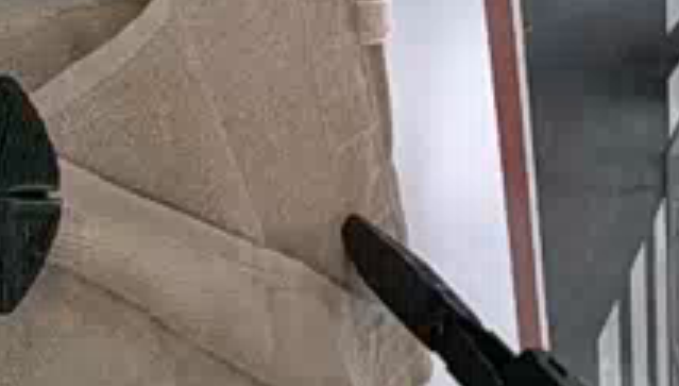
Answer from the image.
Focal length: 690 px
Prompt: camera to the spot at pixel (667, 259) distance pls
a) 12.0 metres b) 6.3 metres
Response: b

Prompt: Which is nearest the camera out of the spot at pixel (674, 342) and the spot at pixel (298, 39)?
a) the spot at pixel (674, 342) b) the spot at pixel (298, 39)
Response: b

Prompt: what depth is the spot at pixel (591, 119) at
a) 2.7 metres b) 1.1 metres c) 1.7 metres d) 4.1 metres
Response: d

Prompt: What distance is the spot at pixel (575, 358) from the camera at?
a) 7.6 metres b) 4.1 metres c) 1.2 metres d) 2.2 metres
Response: b

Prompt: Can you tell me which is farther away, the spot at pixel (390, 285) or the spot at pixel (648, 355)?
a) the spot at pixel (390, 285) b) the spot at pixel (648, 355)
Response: b

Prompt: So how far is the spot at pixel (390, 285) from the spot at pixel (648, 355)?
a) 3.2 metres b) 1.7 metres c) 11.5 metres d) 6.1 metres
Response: d

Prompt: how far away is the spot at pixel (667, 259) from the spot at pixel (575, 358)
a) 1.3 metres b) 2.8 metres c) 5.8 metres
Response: b

